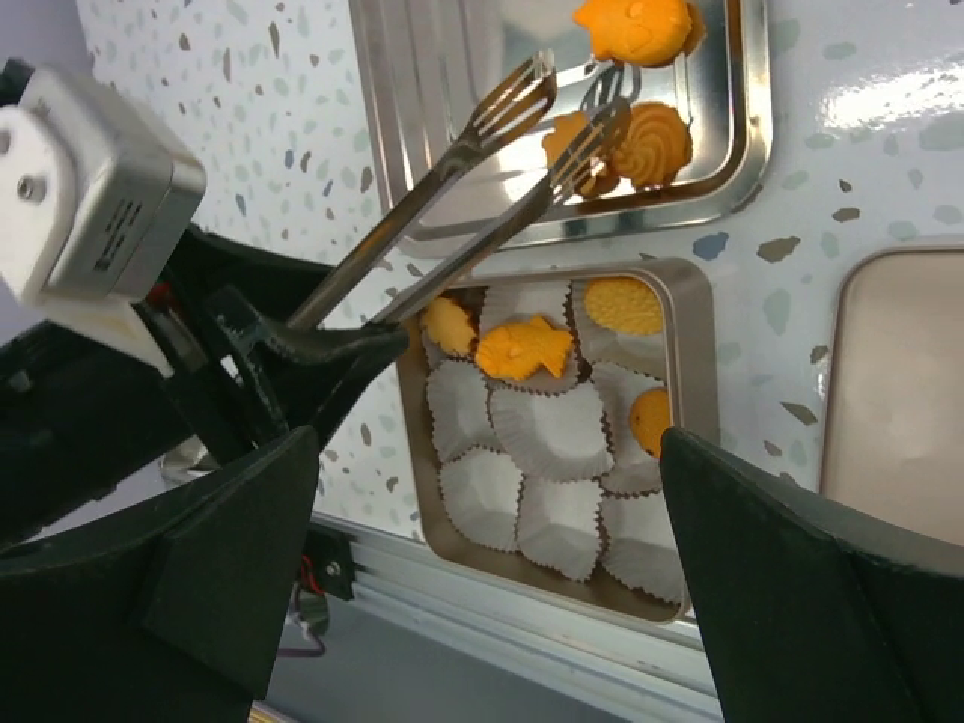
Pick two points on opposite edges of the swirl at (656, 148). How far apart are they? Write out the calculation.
Actual span ≈ 3.4 cm
Edges: (627, 136), (689, 162)
Span in pixels = √((689 − 627)² + (162 − 136)²) = 67 px
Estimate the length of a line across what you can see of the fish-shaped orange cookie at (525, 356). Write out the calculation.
Actual span ≈ 3.4 cm
Edges: (522, 322), (527, 378)
Span in pixels = √((527 − 522)² + (378 − 322)²) = 56 px
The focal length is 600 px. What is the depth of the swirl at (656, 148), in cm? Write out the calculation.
Distance = focal length × actual span ÷ span in pixels = 600 × 3.4 ÷ 67 = 30.4 cm
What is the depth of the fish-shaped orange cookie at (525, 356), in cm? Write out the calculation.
Distance = focal length × actual span ÷ span in pixels = 600 × 3.4 ÷ 56 = 36.4 cm
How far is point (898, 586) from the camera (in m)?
0.062
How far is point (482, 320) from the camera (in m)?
0.368
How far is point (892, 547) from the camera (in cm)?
7.3
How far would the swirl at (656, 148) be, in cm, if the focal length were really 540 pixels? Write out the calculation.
Distance = focal length × actual span ÷ span in pixels = 540 × 3.4 ÷ 67 = 27.4 cm
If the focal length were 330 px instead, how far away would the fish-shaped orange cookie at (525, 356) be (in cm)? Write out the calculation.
Distance = focal length × actual span ÷ span in pixels = 330 × 3.4 ÷ 56 = 20.0 cm
